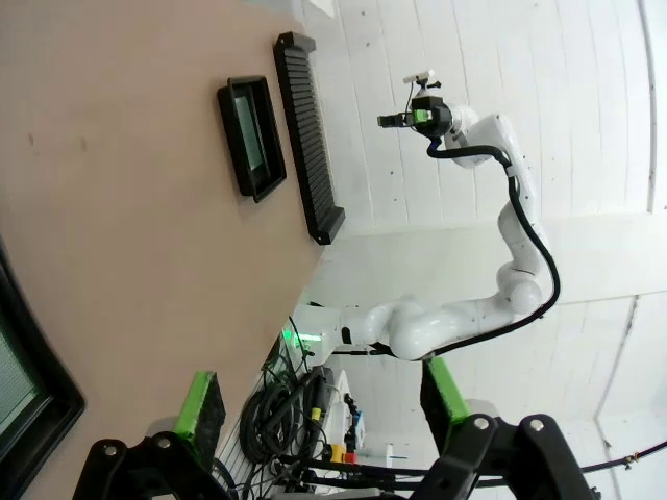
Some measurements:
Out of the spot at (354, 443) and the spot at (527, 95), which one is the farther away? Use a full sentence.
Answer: From the camera's viewpoint, the farther of the spot at (354, 443) and the spot at (527, 95) is the spot at (527, 95).
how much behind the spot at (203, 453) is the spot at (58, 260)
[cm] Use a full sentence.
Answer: The camera's distance to the spot at (58, 260) is greater than its distance to the spot at (203, 453) by 14.2 centimetres.
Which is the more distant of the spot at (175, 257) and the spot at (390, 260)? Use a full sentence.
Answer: Of the spot at (175, 257) and the spot at (390, 260), the more remote from the camera is the spot at (390, 260).
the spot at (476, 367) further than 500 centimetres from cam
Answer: No
